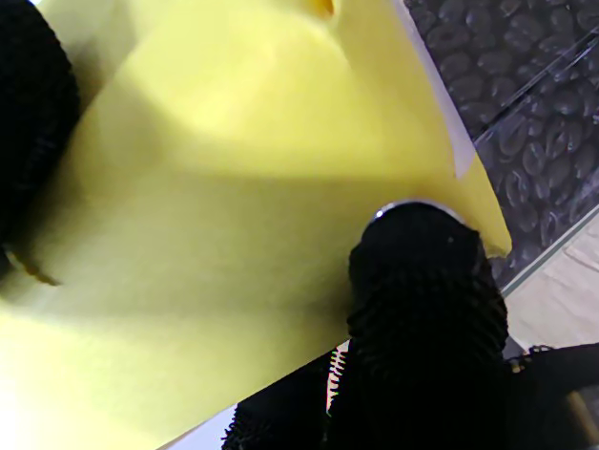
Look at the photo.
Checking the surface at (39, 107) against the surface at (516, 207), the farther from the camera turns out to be the surface at (516, 207).
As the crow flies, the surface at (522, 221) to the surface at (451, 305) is 8.4 centimetres.
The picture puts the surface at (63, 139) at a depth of 8.8 centimetres.
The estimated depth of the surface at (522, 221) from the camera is 14.1 centimetres.
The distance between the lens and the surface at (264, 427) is 11.5 centimetres.
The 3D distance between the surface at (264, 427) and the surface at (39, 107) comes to 7.6 centimetres.
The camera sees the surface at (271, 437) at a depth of 11.4 centimetres.
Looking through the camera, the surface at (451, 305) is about 7.0 centimetres away.
